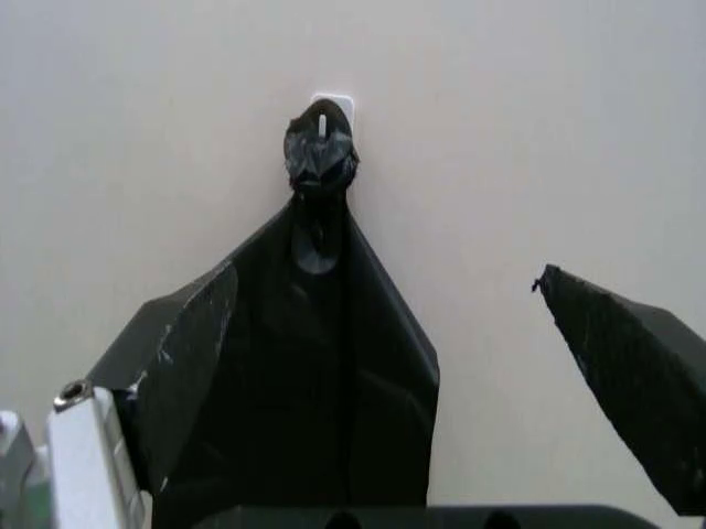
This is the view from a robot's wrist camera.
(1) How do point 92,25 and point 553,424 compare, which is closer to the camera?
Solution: Closer: point 553,424
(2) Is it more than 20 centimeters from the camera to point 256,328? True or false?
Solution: true
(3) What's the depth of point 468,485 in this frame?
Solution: The depth is 38.2 centimeters.
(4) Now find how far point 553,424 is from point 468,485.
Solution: Best guess: 10.0 centimeters.
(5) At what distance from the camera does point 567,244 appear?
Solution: It's 36.0 centimeters away.
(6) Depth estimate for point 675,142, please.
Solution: The camera is 34.0 centimeters from point 675,142.
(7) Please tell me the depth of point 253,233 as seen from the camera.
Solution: 40.0 centimeters.
